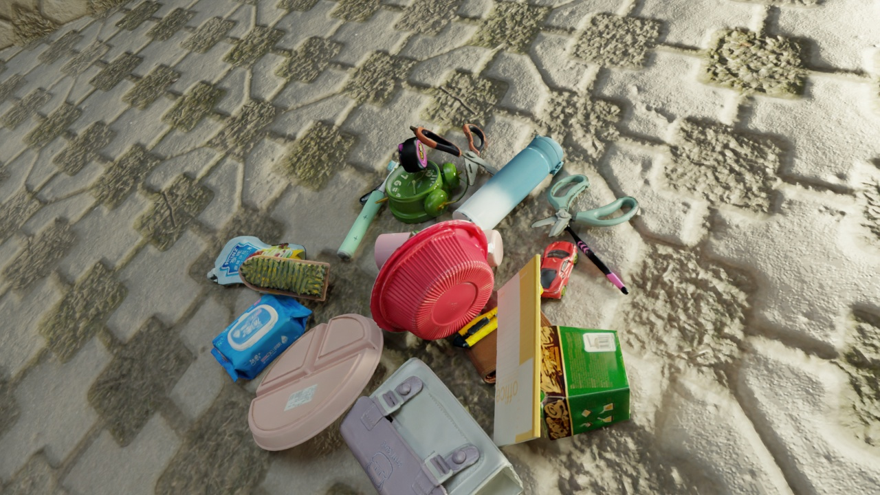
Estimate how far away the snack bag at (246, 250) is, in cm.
113.9
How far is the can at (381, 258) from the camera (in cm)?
92.6
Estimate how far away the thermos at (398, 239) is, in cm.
98.4
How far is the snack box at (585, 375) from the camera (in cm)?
74.7
